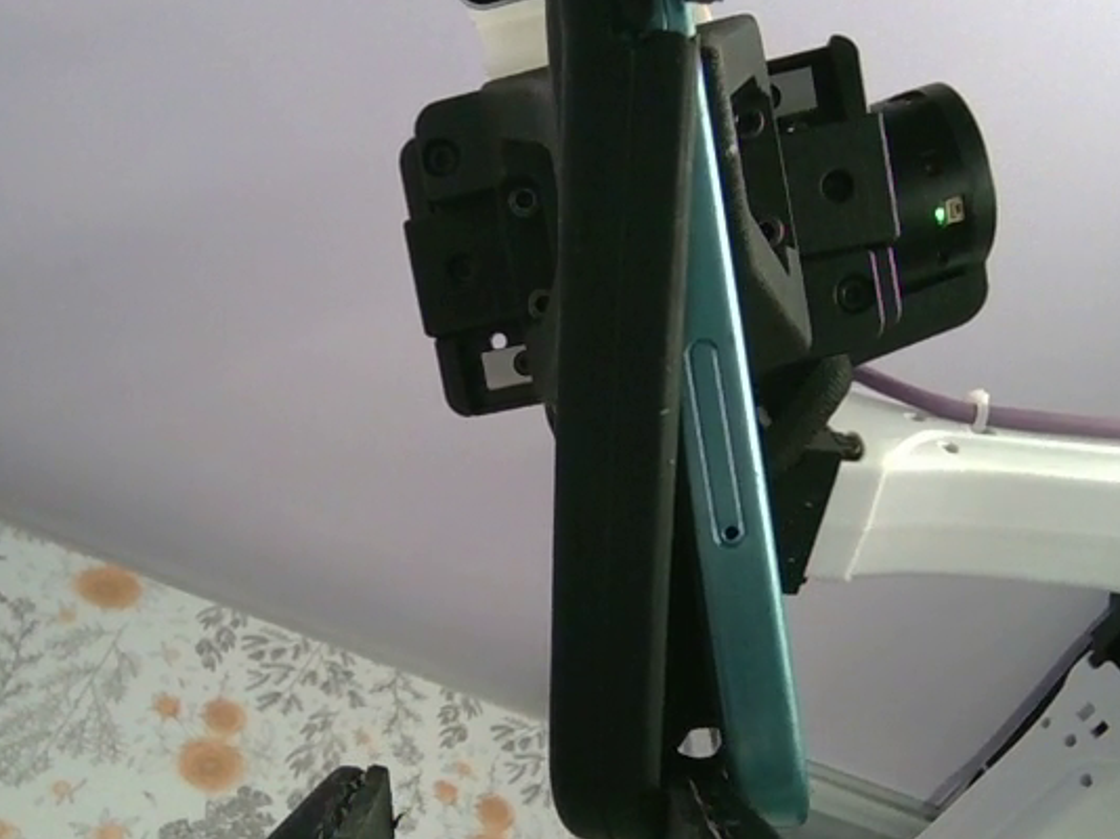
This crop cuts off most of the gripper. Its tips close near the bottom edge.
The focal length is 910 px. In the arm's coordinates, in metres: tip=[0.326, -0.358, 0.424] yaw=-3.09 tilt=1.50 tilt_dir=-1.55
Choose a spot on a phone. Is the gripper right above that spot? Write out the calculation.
Phone: at (720, 428)
Going straight down, the gripper lands at: (528, 816)
Gap right in the image ≈ 0.002 m
Gap up in the image ≈ 0.012 m
Image right, in the arm's axes = (cos(yaw), sin(yaw)) = (cos(-3.09), sin(-3.09)) = (-0.999, -0.052)
Image up, in the arm's axes = (-sin(yaw), cos(yaw)) = (0.052, -0.999)
Move = gap right * image right + gap up * image up = 0.002 * (-0.999, -0.052) + 0.012 * (0.052, -0.999) = (-0.001, -0.012) m
Target = tip + move = (0.326, -0.358) + (-0.001, -0.012) = (0.325, -0.370) m
Length of the move = sqrt((-0.001)^2 + (-0.012)^2) = 0.012 m
Lined up (within 0.02 m)? 0.012 < 0.02, so yes
